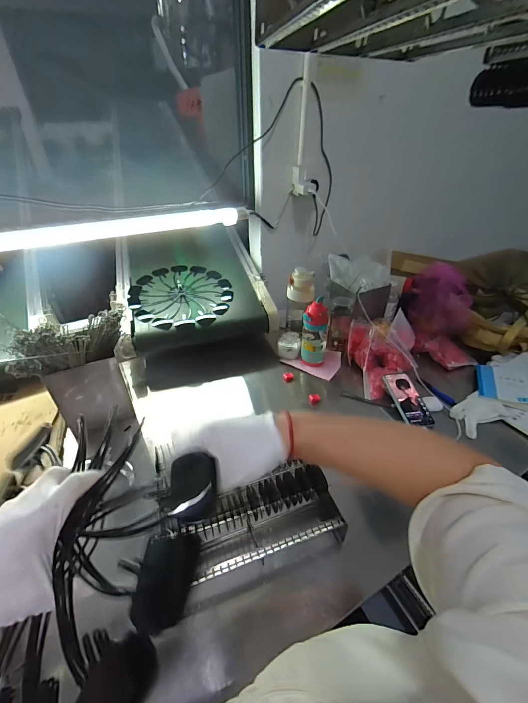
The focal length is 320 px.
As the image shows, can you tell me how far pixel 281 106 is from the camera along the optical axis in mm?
926

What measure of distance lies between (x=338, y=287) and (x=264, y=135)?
50.5 cm

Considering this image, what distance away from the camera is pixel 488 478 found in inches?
11.76

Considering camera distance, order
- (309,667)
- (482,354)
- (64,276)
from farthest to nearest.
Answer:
(64,276) > (482,354) > (309,667)

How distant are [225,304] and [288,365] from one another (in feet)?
0.935

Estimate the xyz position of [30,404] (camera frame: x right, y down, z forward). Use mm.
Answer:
(-616, 139, 849)

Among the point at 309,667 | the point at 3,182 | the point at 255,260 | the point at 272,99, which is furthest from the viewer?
the point at 3,182

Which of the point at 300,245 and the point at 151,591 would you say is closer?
the point at 151,591

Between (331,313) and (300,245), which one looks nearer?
(331,313)

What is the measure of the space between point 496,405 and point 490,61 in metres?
0.730

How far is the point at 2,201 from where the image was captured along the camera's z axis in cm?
138.8

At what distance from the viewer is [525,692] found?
6.29 inches

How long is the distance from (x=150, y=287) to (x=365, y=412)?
0.803 m

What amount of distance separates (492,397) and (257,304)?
0.714 metres

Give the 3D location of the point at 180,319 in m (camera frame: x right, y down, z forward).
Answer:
(-0.253, -0.096, 0.971)

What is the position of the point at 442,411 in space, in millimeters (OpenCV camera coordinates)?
(470, 157, 846)

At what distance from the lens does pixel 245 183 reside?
3.485 feet

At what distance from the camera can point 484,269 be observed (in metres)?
1.092

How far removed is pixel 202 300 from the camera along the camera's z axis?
3.424 ft

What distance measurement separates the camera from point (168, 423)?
1.037 metres

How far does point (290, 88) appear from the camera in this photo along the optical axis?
902mm

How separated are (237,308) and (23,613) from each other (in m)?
0.858
